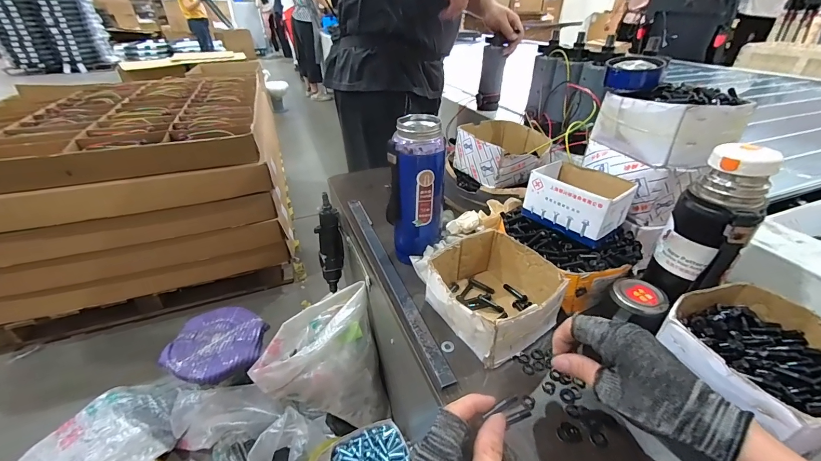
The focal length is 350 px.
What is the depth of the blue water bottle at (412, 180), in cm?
52.1
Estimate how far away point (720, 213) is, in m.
0.36
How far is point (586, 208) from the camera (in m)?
0.46
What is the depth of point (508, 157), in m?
0.66
